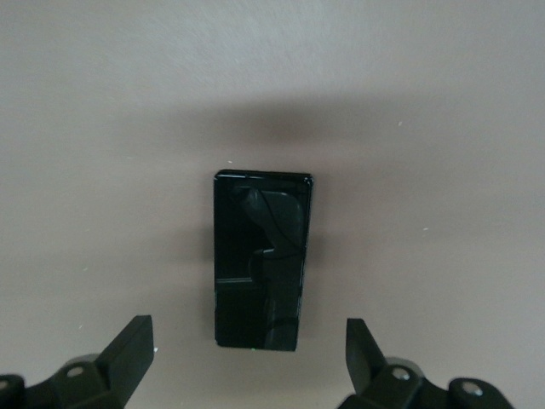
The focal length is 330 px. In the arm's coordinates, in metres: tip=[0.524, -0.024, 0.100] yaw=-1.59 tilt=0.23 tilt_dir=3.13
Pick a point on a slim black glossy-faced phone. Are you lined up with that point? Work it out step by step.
Slim black glossy-faced phone: pixel (261, 208)
Going straight down, the gripper lands at: (258, 245)
Error right in the image ~ 0.002 m
Error up in the image ~ 0.029 m
Image right, in the arm's axes = (cos(yaw), sin(yaw)) = (cos(-1.59), sin(-1.59)) = (-0.019, -1.000)
Image up, in the arm's axes = (-sin(yaw), cos(yaw)) = (1.000, -0.019)
Move = error right * image right + error up * image up = 0.002 * (-0.019, -1.000) + 0.029 * (1.000, -0.019) = (0.029, -0.003) m
Goal = tip + move = (0.524, -0.024) + (0.029, -0.003) = (0.553, -0.027) m
Length of the move = sqrt(0.029**2 + (-0.003)**2) = 0.029 m
Lined up (within 0.02 m)? 0.029 >= 0.02, so no
